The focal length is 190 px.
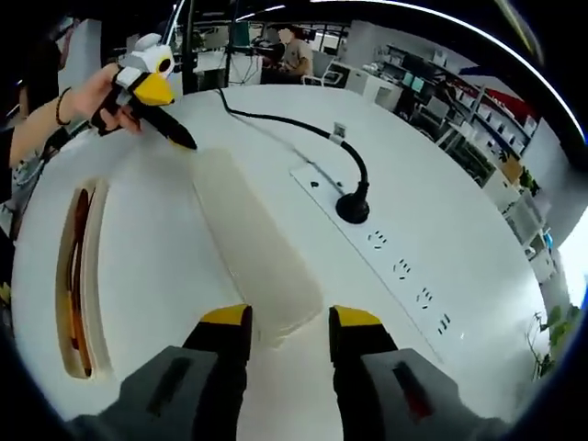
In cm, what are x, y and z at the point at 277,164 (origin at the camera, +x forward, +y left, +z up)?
(23.8, 1.9, 7.0)

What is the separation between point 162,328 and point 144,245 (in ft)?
0.26

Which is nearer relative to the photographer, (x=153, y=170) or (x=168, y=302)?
(x=168, y=302)

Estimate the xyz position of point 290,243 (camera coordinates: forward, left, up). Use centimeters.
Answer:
(16.9, 0.1, -2.1)

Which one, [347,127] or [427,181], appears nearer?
[427,181]

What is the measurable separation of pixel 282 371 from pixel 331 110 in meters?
0.51

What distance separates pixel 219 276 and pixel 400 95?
4.03 meters

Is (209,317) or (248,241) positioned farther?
(248,241)

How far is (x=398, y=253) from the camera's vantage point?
0.597 ft

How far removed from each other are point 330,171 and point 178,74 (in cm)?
60.7

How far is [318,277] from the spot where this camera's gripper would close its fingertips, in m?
0.03

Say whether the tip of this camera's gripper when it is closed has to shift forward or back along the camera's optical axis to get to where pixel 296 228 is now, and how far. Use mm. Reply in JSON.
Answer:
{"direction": "forward", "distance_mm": 53}

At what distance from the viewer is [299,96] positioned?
1.541 feet

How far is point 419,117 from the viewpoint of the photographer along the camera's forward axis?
2.57 m

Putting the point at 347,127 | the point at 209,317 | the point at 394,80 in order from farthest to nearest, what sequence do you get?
the point at 394,80, the point at 347,127, the point at 209,317

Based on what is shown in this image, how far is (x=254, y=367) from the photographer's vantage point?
4.01 inches

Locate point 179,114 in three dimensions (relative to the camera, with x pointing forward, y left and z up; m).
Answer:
(0.313, 0.236, 0.222)

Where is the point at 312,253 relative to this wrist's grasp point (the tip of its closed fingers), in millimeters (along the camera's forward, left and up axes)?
(40, -7, 26)

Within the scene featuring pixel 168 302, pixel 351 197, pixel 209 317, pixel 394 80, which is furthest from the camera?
pixel 394 80

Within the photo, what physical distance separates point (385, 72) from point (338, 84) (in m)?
1.69

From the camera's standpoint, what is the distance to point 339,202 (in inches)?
7.95

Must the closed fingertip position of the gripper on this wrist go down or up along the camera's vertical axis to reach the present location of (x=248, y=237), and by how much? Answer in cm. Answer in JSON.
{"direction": "up", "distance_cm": 4.0}

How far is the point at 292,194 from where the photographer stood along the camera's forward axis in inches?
8.23

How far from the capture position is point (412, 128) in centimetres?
53.5

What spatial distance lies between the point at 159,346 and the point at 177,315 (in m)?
0.03

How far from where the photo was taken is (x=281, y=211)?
191mm

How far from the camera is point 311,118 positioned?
1.195 feet
